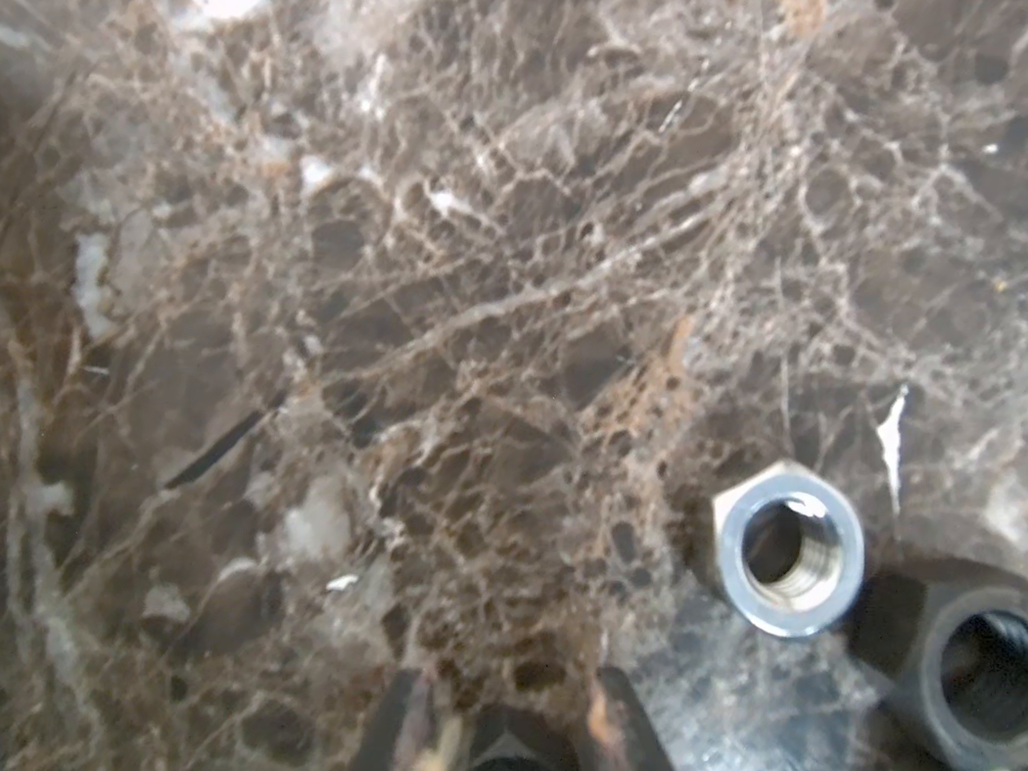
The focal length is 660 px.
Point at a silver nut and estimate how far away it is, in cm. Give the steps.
Pixel: (785, 524)
Opposite edges: (720, 587), (857, 516)
Size in the image = sqrt((857 - 720)**2 + (587 - 516)**2) = 154 px
True size ~ 2.2 cm
Depth = focal length * true size / size in the image = 660 * 2.2 / 154 = 9.4 cm
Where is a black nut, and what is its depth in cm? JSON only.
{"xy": [961, 635], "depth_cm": 9.7}
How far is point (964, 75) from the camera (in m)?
0.111
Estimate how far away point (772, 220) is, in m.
0.108
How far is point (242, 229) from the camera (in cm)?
10.4
